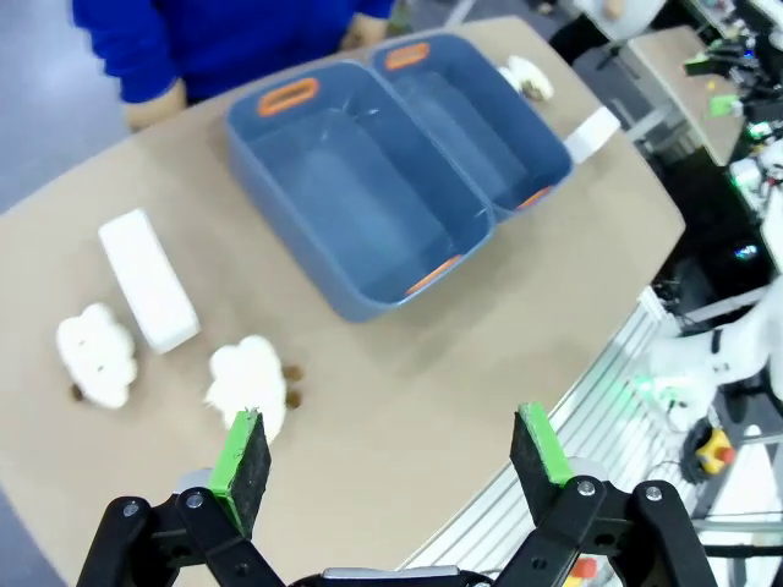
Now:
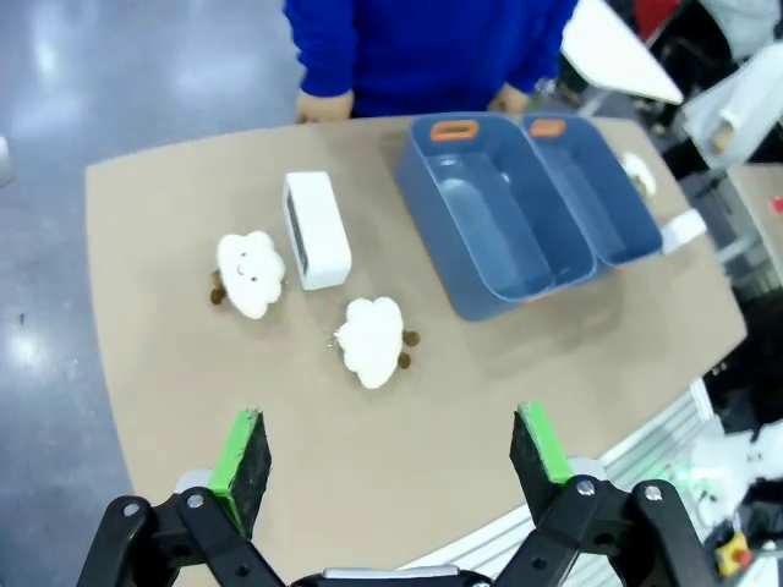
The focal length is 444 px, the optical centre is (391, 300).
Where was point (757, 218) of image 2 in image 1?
[671, 87]
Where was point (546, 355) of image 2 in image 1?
[459, 329]
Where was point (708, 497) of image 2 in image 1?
[678, 404]
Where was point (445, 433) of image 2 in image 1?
[364, 459]
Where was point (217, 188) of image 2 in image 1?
[43, 261]
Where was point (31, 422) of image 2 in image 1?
[1, 506]
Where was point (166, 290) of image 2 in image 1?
[30, 399]
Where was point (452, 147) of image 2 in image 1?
[291, 115]
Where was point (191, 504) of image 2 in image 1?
on the gripper
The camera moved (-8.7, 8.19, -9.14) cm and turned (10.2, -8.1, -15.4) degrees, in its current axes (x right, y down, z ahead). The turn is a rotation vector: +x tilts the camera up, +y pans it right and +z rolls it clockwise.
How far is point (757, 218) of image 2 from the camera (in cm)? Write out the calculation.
Same point in image 1: (671, 87)
Lens distortion: too large to triangulate
Estimated depth ≈ 129.4 cm
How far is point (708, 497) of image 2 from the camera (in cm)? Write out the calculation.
Same point in image 1: (678, 404)
Lens distortion: too large to triangulate
Estimated depth ≈ 71.3 cm
